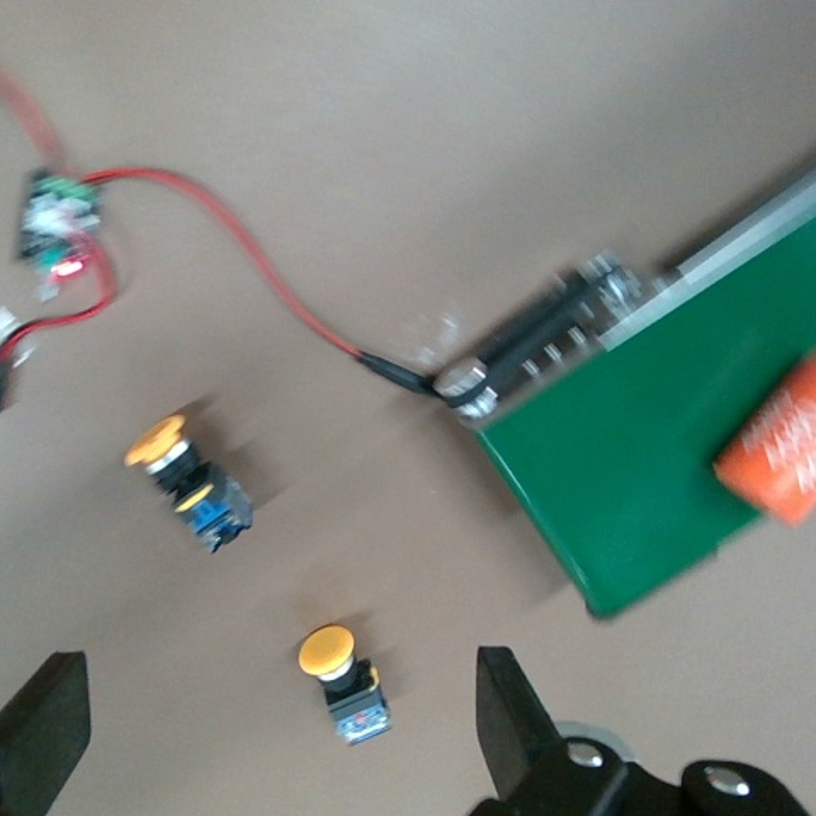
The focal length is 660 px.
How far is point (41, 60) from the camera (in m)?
0.335
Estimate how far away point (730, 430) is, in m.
0.358
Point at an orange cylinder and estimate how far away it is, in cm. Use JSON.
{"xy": [804, 441], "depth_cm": 33.9}
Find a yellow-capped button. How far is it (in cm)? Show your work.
Position in the image: (328, 646)
Edge pixels: (299, 664), (352, 637)
Apparent size = sqrt((352 - 299)^2 + (664 - 637)^2) = 59 px
Physical size: about 3.9 cm
Distance = focal length * physical size / apparent size = 660 * 3.9 / 59 = 43.6 cm
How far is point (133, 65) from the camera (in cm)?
34.0
